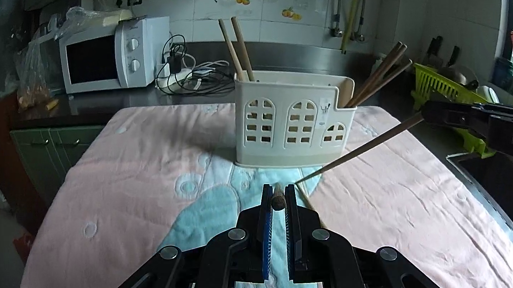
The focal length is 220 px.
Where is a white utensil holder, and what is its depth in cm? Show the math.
Location: (292, 121)
Edge pixels: (235, 118), (352, 118)
Size in the image = 352 − 235 = 117 px
True size ≈ 18.6 cm
Depth = focal length × true size ÷ size in the image = 220 × 18.6 ÷ 117 = 35.0 cm
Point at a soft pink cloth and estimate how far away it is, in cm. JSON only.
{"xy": [116, 206], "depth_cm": 23.5}
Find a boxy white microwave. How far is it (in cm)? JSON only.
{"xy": [120, 55], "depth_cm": 55.9}
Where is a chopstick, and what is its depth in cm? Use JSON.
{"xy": [245, 60], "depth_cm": 29.4}
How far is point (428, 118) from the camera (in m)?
0.15
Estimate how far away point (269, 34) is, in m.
1.00
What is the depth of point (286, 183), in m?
0.33
